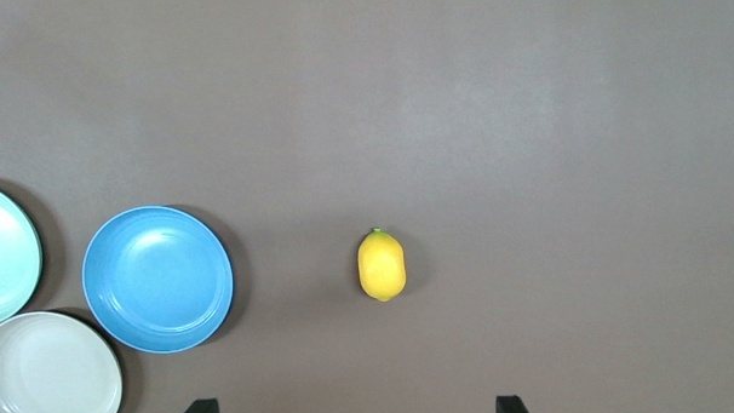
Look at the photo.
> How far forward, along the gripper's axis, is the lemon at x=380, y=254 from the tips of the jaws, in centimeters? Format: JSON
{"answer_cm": 41.6}
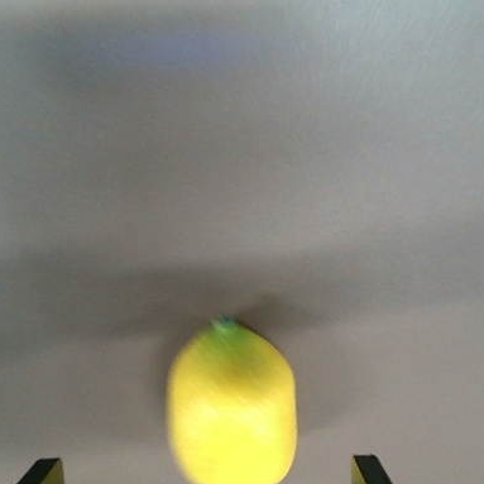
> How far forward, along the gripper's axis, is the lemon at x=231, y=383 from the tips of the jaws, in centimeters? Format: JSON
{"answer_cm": 4.6}
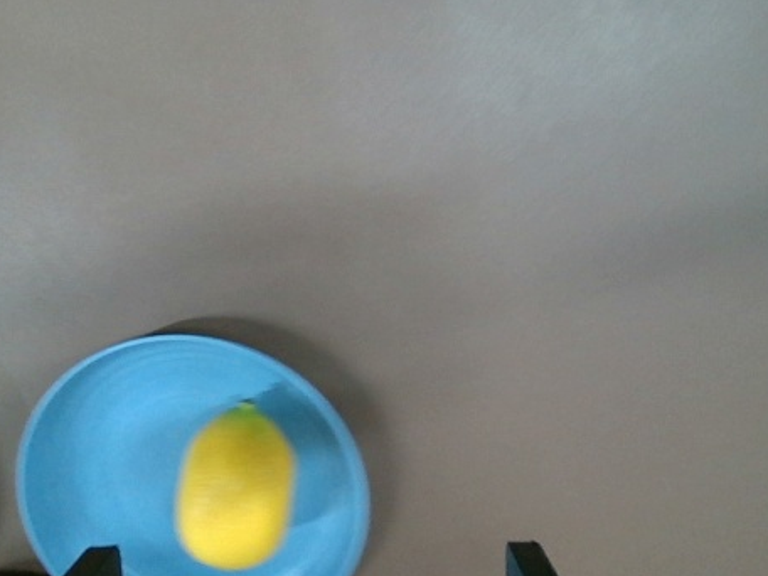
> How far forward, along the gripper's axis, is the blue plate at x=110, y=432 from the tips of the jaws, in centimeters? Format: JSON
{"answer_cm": 22.2}
